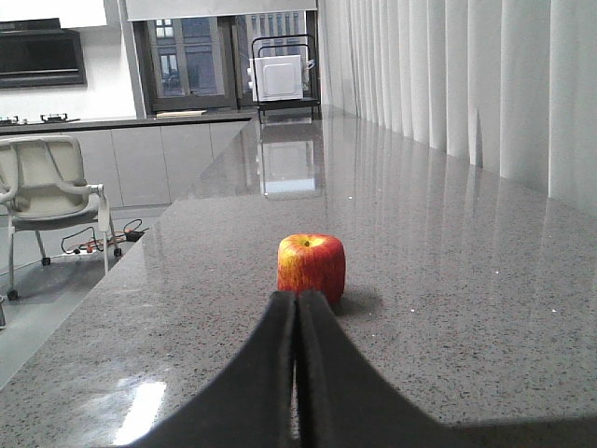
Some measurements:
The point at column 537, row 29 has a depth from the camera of 804 mm.
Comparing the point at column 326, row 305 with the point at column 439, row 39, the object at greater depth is the point at column 439, row 39.
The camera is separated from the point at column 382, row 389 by 79 mm.
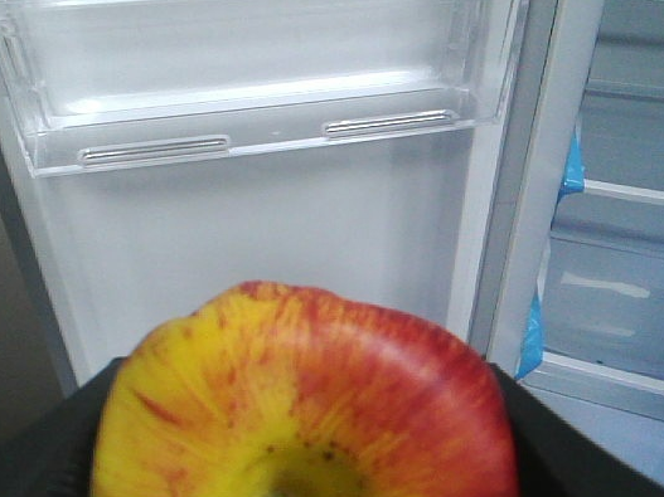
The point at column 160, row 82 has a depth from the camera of 382 mm.
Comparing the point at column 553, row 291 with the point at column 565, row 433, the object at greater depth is the point at column 553, row 291.
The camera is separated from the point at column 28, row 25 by 338 mm.
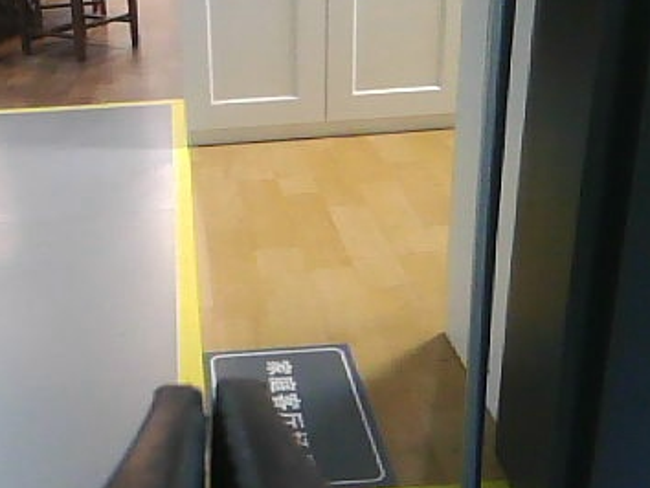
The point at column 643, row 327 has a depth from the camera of 420 mm.
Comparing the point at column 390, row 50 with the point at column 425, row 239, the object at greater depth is the point at column 390, row 50.
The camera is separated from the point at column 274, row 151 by 3109 mm.
